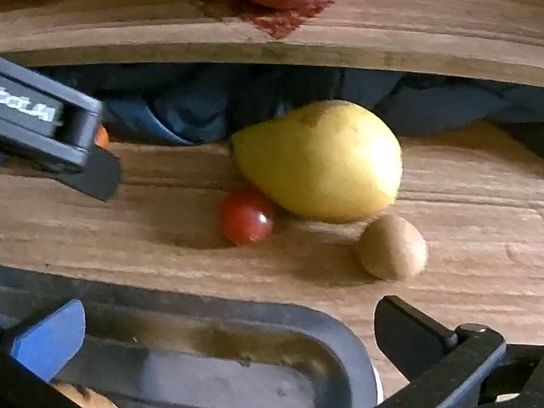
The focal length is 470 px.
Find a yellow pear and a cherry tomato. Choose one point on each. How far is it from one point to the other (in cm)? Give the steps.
Yellow pear: at (319, 161), depth ≈ 18.2 cm
Cherry tomato: at (246, 218), depth ≈ 19.9 cm
Offset across the image ≈ 3.6 cm
Depth offset = 19.9 − 18.2 = 1.7 cm
Straight-line distance = √(offset across the image² + depth offset²) = √(3.6² + 1.7²) = 4.0 cm
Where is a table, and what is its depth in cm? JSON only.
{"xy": [538, 233], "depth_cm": 19.5}
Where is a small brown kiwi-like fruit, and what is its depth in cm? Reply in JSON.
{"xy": [392, 240], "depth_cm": 18.0}
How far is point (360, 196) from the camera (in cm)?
18.1
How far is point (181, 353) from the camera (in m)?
0.18
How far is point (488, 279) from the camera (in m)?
0.19
